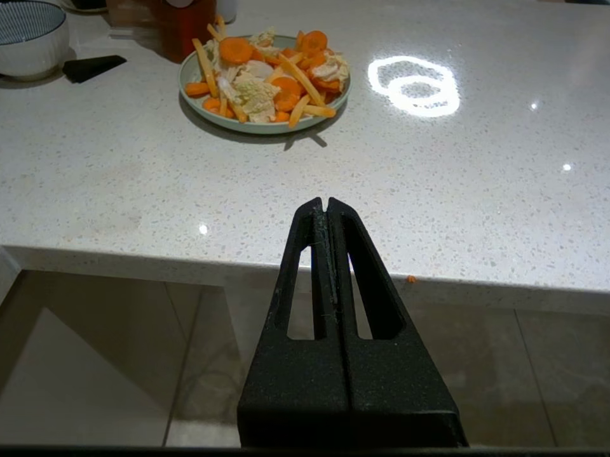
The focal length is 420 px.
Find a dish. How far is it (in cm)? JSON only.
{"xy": [267, 86], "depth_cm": 43.4}
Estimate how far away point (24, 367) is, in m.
0.42
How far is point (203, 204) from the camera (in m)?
0.38
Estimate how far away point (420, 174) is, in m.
0.41
